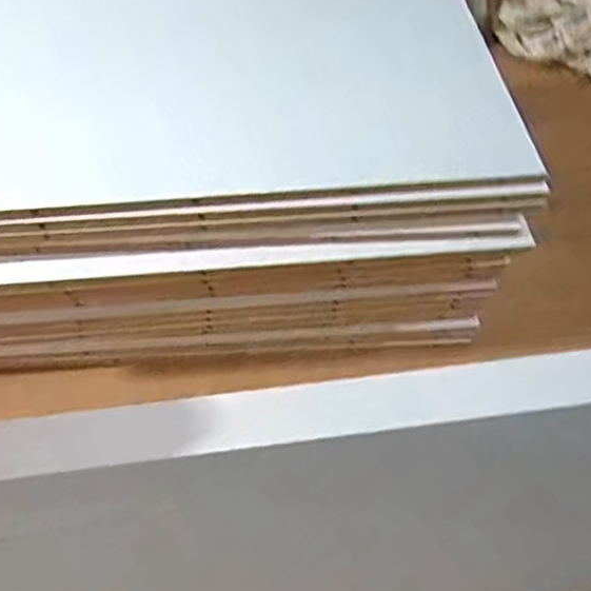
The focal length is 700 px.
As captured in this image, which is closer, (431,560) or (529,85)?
(431,560)

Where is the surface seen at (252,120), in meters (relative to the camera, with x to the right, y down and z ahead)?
(-0.051, -0.207, 0.821)

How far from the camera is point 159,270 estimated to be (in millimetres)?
635

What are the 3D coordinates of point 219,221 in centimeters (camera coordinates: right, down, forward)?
(-6.3, -6.2, 58.3)

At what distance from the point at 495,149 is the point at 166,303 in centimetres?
34.7

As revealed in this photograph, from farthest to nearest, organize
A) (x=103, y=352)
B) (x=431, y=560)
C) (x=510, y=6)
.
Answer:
1. (x=510, y=6)
2. (x=103, y=352)
3. (x=431, y=560)

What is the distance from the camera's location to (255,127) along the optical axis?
82.4 cm

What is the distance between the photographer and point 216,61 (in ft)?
2.658

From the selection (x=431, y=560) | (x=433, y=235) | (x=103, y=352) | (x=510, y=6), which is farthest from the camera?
(x=510, y=6)

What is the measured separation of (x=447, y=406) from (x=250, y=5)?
0.619m

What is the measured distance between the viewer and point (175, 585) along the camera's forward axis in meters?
0.510

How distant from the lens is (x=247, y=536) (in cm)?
50.4

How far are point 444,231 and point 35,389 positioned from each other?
0.459m

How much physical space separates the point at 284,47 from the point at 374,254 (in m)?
0.289

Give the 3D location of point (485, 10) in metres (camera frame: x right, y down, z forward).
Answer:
(0.318, -0.478, 1.158)

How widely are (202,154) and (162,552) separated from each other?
0.510m

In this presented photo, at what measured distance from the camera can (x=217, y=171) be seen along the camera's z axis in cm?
87.5

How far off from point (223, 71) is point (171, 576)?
557 mm

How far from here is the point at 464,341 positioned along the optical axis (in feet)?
2.556

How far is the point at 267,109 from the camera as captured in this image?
2.649ft

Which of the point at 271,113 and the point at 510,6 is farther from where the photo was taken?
the point at 510,6

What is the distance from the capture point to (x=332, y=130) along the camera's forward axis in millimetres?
775

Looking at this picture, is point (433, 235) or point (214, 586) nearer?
point (214, 586)
